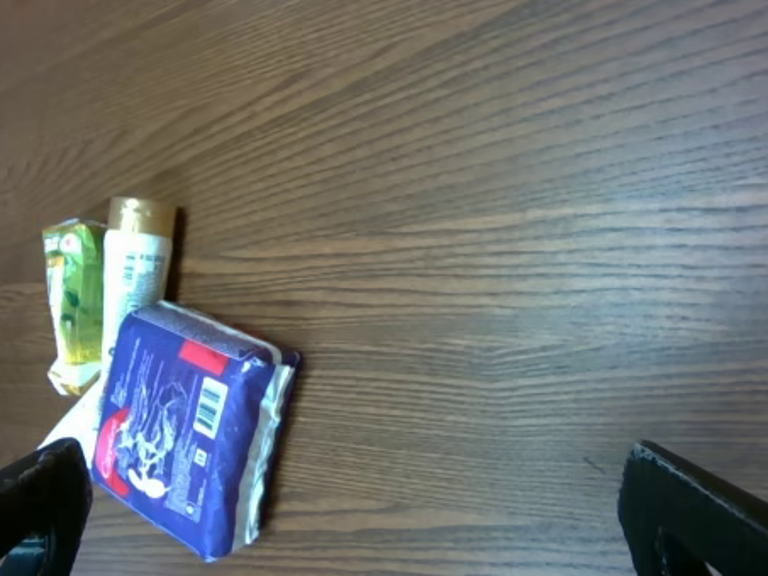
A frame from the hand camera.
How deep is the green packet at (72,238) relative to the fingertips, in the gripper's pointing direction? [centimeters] approx. 32.2cm
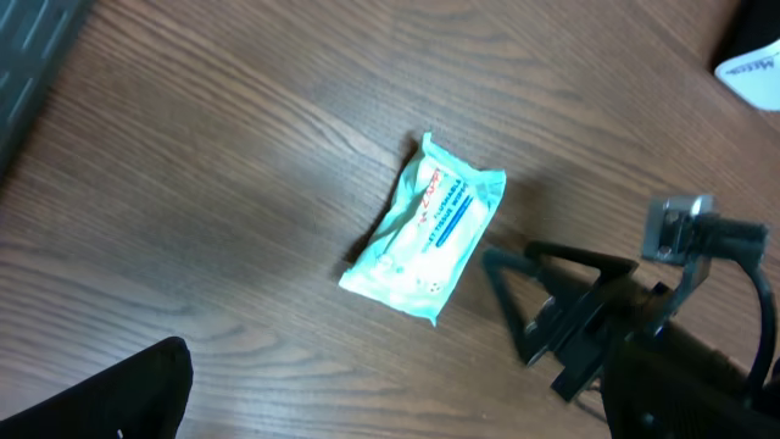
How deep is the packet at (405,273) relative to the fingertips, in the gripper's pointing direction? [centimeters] approx. 16.1cm
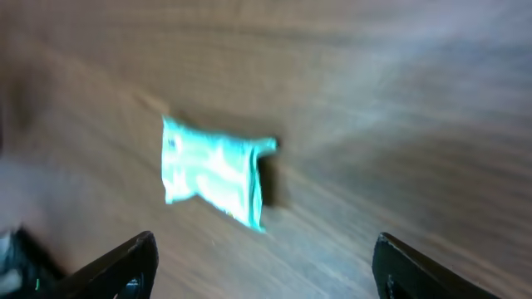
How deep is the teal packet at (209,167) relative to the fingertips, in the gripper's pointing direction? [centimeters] approx. 13.1cm
